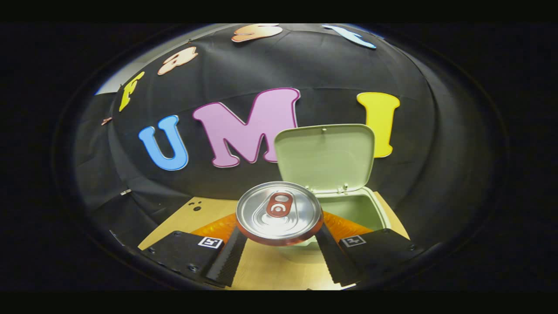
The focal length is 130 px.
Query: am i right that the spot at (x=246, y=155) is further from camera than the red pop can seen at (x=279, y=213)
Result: Yes
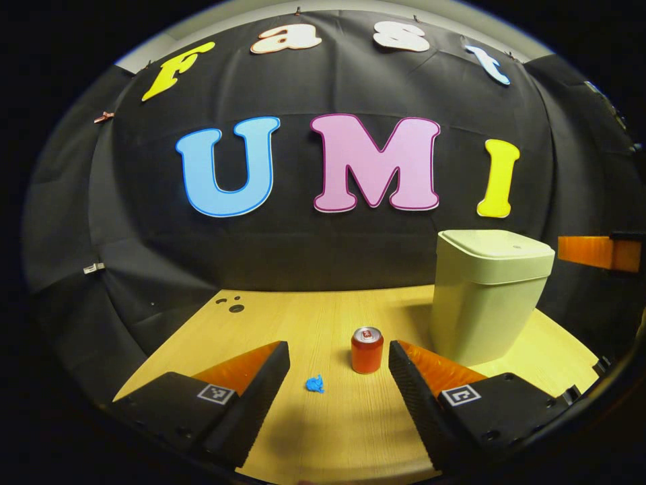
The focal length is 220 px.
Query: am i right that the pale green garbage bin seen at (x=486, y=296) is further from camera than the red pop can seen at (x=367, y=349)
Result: No
